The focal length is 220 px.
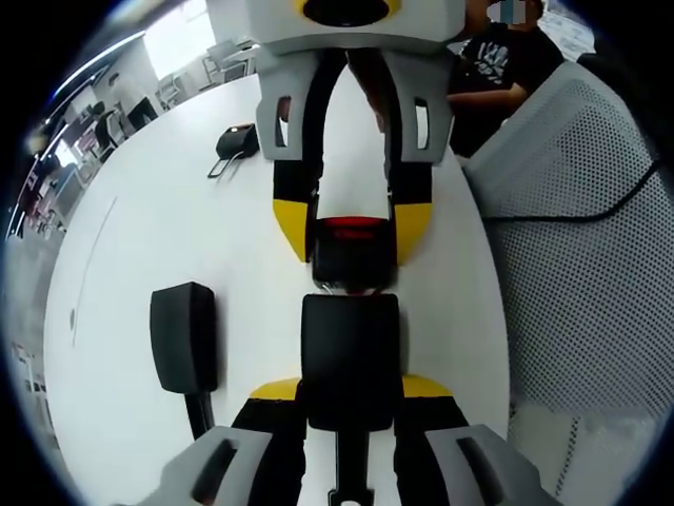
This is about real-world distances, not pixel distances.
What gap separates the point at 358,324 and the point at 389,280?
4.5 cm

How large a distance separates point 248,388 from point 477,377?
151 millimetres

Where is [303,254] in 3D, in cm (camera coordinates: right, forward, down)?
(-2.8, 14.3, -0.9)

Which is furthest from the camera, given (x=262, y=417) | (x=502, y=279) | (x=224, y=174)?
(x=224, y=174)

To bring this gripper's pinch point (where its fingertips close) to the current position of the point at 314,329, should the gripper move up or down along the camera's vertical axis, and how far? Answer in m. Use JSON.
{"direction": "up", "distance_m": 0.029}

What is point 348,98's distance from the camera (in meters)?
0.256

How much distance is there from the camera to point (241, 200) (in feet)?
0.594

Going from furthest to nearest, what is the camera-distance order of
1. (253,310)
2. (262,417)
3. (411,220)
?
(253,310)
(411,220)
(262,417)

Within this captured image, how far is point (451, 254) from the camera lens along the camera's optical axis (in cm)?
15.1

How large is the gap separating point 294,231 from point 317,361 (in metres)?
0.074

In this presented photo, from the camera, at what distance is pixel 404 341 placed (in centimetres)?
13.0

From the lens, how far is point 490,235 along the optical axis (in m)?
0.181

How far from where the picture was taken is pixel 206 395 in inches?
4.47

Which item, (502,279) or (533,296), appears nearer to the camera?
(533,296)

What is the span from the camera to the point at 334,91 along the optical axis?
10.73 inches

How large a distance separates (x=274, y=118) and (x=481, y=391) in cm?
20.1

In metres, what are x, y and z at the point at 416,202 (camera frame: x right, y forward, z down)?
(0.037, 0.112, -0.035)

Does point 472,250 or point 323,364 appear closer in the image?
point 323,364

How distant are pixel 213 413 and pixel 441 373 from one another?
0.158 metres

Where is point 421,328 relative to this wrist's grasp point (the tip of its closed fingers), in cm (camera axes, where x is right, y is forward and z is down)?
(4.3, 1.7, -2.1)

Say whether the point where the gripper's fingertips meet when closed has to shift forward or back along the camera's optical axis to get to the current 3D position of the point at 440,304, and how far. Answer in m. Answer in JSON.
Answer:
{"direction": "forward", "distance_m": 0.022}

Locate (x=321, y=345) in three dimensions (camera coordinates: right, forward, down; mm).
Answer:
(-12, 102, 37)

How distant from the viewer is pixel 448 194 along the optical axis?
174mm

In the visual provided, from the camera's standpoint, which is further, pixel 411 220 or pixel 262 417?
pixel 411 220

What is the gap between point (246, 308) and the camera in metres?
0.142

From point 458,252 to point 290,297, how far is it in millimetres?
125

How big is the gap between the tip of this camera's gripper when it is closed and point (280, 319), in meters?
0.058
